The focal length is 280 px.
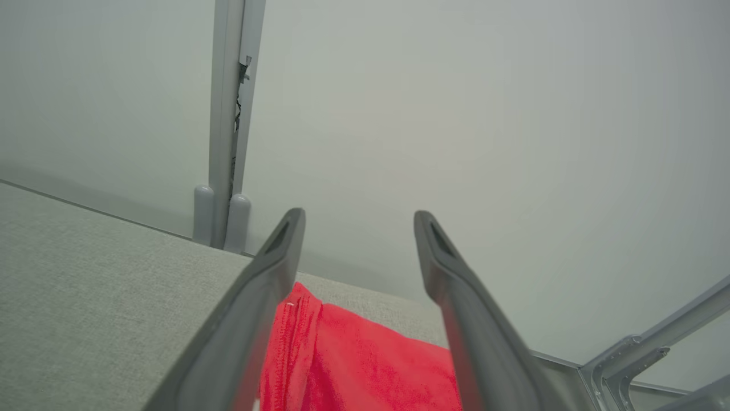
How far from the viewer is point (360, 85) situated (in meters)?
0.421

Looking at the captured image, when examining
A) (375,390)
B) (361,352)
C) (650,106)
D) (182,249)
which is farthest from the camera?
(650,106)

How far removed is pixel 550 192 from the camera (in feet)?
1.654

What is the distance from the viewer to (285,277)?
0.273 ft

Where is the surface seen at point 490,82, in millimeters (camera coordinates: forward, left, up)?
(407, -188, 178)

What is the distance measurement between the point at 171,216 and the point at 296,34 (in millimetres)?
452

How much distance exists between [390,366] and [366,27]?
1.323 feet

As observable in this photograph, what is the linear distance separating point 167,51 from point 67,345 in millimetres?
402

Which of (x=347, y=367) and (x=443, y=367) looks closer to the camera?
(x=347, y=367)

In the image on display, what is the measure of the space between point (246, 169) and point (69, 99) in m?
0.311

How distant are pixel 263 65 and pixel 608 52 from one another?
0.494m

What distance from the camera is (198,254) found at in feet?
0.929

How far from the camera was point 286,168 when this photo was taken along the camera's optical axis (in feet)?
1.673

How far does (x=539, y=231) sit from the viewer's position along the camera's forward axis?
55.7 cm

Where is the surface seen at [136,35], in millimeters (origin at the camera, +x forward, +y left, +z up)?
(389, 330, 243)

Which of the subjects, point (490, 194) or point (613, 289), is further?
point (613, 289)

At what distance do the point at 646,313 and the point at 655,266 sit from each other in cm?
15.6

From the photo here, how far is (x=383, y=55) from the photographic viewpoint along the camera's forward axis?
39.5 cm

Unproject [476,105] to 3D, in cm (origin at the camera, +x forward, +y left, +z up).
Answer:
(42.7, -17.5, 15.1)

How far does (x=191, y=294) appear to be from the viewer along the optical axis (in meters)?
0.242

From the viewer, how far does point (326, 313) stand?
9.45 inches

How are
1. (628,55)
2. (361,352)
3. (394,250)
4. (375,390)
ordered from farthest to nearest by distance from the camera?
1. (394,250)
2. (628,55)
3. (361,352)
4. (375,390)

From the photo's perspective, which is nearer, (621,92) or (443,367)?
(443,367)
